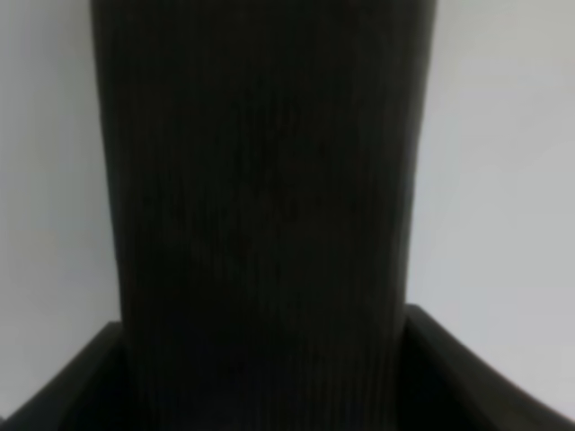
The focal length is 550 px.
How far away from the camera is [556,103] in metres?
0.244

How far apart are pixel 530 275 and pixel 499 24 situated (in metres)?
0.112

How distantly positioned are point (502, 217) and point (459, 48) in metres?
0.077

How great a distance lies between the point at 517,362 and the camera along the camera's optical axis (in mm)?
260

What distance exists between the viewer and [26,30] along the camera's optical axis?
22.8 cm

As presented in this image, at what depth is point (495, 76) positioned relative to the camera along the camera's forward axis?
0.789ft

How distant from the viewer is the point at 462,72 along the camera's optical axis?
0.785 ft

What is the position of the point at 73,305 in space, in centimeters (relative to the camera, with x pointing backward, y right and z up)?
(-24.6, -9.7, -3.5)

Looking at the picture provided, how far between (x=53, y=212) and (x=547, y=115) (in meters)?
0.219

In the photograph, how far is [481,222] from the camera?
24.9 centimetres

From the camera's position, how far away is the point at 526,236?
252 millimetres

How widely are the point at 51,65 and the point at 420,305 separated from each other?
0.189 metres

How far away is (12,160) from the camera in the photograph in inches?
9.26

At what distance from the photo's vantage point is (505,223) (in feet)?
0.821

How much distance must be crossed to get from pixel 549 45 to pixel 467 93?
41 millimetres

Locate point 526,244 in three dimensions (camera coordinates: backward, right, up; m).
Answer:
(-0.252, 0.106, -0.008)

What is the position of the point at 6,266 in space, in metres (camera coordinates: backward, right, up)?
(-0.242, -0.124, -0.017)

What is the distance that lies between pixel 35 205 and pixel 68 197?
14 millimetres
